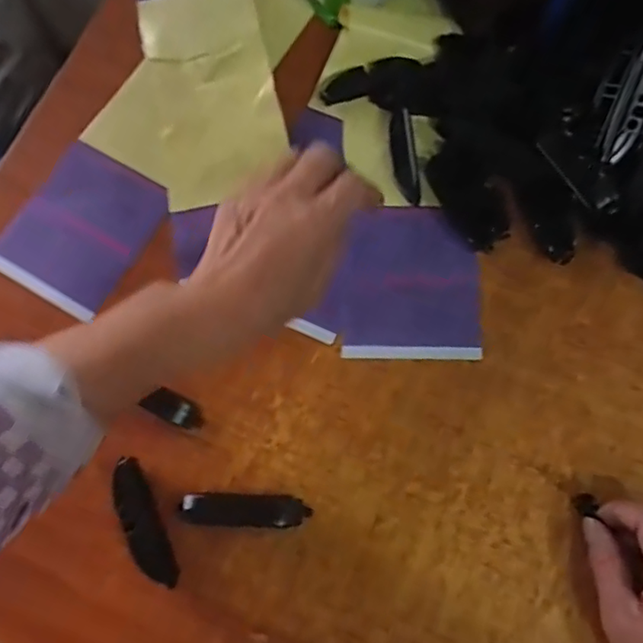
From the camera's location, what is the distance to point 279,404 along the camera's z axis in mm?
386

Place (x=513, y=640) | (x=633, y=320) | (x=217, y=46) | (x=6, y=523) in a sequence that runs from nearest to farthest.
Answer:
(x=6, y=523)
(x=513, y=640)
(x=633, y=320)
(x=217, y=46)

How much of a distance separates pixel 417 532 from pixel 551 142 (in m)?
0.277

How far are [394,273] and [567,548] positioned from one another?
20.9 cm

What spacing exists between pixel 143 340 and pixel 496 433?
9.10 inches

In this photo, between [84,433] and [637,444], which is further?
[637,444]

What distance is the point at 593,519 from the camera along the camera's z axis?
1.152 feet

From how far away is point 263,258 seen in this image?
0.316 m

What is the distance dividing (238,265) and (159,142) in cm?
17.7

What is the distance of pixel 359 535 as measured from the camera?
362 mm

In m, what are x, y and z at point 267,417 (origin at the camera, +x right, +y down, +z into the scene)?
(-0.036, 0.064, 0.382)

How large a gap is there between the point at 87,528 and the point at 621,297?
1.274ft

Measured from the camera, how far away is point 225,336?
308 millimetres

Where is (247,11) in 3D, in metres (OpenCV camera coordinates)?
(-0.057, -0.239, 0.445)

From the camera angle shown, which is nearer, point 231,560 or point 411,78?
point 231,560

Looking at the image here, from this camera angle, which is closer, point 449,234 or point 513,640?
point 513,640

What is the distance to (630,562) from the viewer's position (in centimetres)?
33.9

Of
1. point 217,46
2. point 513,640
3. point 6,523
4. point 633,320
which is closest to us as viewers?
point 6,523

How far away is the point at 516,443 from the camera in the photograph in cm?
37.6

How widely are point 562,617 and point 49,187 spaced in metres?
0.451

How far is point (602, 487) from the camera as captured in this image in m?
0.368

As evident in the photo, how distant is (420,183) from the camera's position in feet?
1.383

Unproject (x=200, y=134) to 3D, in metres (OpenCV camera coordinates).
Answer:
(-0.092, -0.142, 0.437)
